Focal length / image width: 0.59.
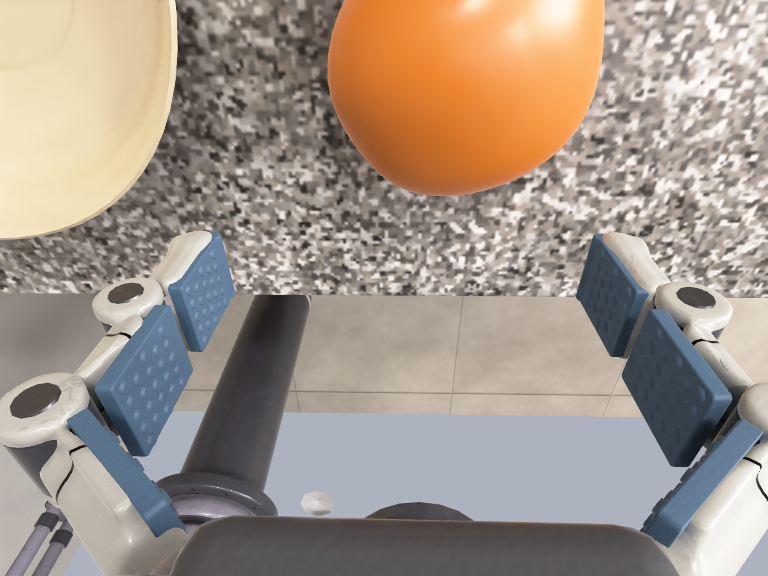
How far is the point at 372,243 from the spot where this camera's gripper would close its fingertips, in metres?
0.18

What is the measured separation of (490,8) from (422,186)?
79mm

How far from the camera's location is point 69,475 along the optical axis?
0.08 m

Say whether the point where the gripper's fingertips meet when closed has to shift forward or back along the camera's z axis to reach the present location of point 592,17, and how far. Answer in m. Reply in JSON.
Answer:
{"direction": "forward", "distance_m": 0.033}

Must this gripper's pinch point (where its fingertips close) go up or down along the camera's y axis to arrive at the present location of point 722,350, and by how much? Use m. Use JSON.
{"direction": "down", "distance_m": 0.020}

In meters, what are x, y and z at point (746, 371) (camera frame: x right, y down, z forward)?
(1.297, 0.299, 1.654)

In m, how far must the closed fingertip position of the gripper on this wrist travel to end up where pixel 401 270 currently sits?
0.20

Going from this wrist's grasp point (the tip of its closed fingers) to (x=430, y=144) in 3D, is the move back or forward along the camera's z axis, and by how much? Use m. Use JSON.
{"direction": "forward", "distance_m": 0.047}

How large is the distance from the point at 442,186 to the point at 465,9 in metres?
0.07

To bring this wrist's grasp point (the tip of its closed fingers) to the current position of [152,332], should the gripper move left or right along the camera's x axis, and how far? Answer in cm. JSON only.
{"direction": "left", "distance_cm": 5.6}

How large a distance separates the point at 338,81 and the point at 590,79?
0.332 feet

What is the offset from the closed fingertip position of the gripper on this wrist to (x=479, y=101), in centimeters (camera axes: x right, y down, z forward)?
(2.9, -6.1, 3.0)

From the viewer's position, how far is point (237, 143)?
0.28 m

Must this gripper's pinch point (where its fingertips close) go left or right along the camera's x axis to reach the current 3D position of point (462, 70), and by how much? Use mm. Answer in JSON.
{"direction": "right", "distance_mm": 21}

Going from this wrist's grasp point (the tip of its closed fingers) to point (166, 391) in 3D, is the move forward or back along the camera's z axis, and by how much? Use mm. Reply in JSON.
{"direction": "back", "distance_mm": 35}

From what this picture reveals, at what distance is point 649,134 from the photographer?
0.27 metres

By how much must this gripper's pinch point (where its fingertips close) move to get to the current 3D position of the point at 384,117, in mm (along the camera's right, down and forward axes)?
(-6, -59, 41)

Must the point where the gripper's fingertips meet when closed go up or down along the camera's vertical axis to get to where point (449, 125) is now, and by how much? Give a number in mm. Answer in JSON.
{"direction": "up", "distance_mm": 55}

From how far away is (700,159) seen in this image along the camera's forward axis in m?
0.28

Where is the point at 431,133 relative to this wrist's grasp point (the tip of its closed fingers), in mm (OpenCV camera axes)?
(13, -53, 42)
